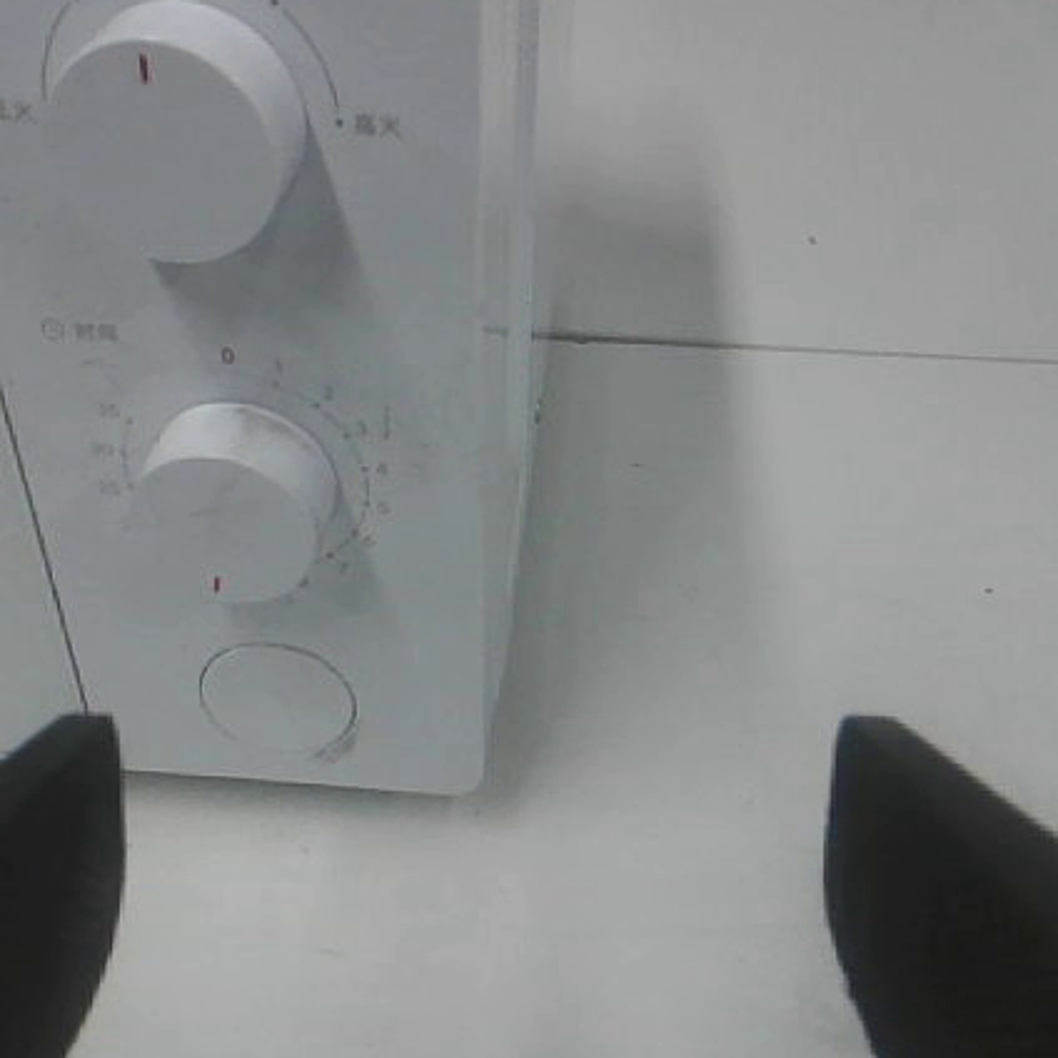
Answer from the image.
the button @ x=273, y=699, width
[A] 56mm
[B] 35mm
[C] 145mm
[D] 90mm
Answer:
B
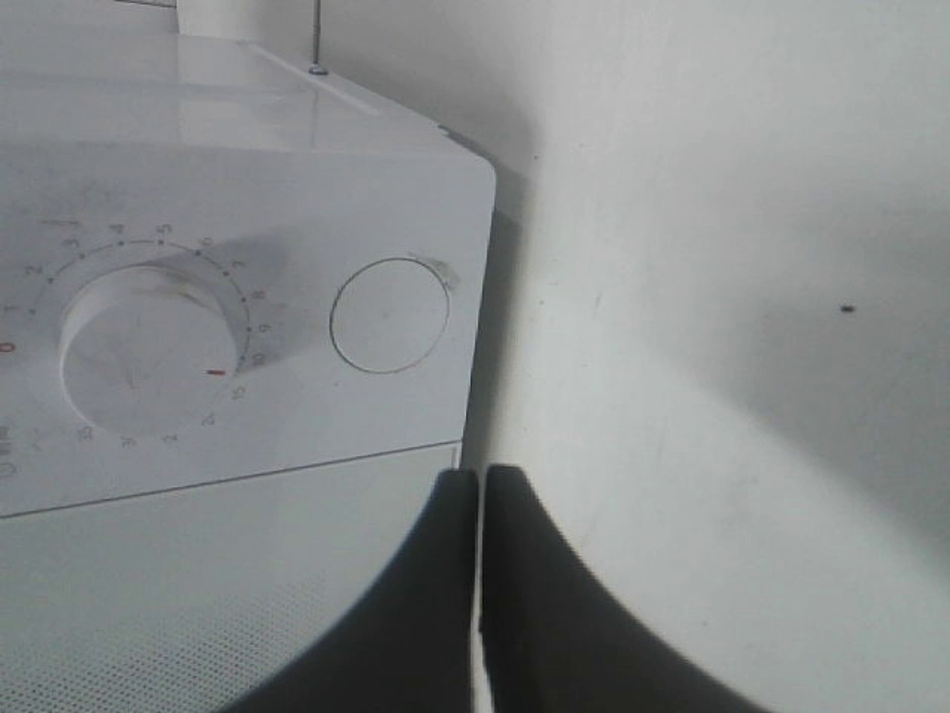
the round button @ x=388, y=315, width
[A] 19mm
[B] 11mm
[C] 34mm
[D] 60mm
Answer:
C
